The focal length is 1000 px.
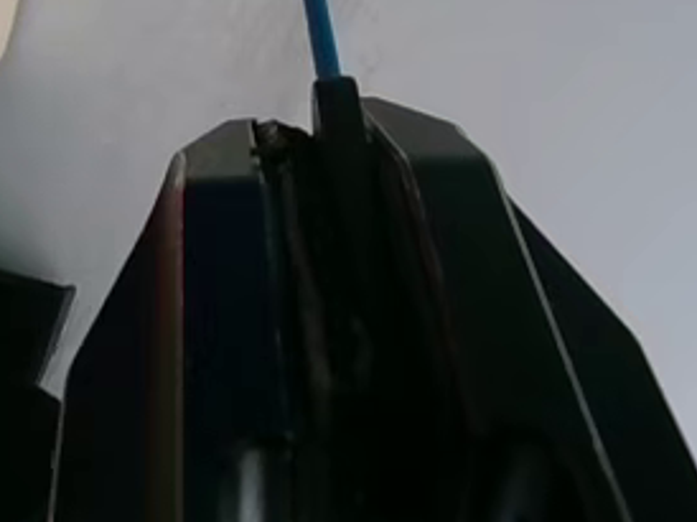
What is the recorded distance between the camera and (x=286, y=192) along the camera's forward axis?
78 millimetres

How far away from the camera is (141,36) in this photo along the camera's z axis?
73.7 cm

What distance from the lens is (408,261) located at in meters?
0.07

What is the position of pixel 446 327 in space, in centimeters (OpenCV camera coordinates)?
(0.6, 0.4, 6.4)

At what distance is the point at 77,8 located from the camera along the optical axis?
719 millimetres

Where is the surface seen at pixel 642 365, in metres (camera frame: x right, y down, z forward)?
(0.019, 0.007, 0.070)

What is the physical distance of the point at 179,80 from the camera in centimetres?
75.7

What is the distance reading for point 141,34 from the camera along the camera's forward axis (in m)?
0.74

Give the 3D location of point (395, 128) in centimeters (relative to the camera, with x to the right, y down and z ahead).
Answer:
(0.4, -1.1, 8.1)

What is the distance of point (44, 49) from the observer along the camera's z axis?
738 millimetres

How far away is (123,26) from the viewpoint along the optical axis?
28.76 inches

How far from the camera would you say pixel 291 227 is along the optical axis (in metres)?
0.07
